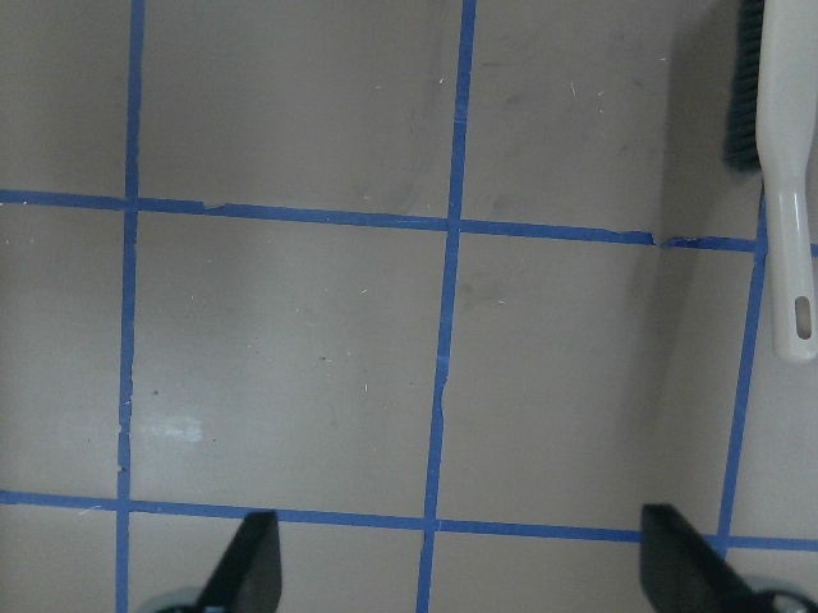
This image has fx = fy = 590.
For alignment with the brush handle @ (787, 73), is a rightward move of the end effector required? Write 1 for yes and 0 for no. 1
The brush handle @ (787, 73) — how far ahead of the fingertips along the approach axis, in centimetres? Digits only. 25.1
